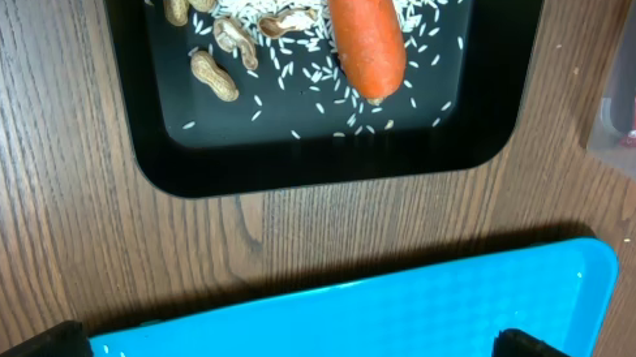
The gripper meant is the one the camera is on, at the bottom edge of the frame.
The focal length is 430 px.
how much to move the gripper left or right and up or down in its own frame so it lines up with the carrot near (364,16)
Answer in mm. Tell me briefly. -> You'd move 32 mm to the right and 61 mm up.
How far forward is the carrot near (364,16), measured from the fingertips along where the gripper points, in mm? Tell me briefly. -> The carrot near (364,16): 132 mm.
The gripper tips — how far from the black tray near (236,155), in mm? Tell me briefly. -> It's 148 mm.
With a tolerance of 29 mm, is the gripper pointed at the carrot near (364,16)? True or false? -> false
